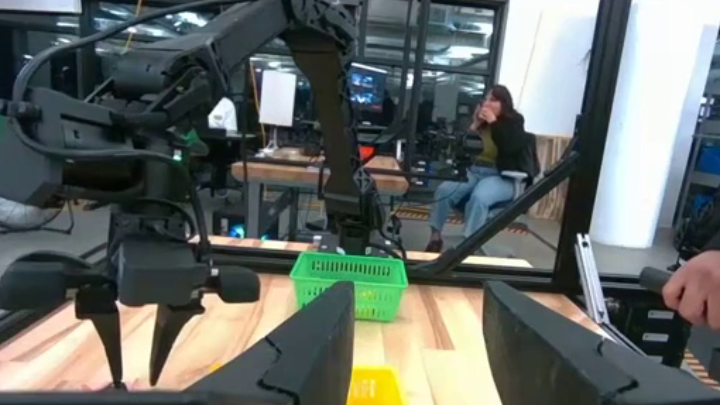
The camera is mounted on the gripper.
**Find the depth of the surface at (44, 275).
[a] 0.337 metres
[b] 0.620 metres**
a

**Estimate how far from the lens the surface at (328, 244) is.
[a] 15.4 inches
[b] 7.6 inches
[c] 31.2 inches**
c

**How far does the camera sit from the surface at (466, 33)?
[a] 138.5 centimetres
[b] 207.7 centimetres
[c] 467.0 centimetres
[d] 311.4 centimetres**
c

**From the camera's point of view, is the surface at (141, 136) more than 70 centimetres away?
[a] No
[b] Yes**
a

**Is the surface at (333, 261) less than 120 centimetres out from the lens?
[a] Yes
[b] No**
a

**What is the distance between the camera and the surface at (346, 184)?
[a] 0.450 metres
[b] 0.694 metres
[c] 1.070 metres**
b

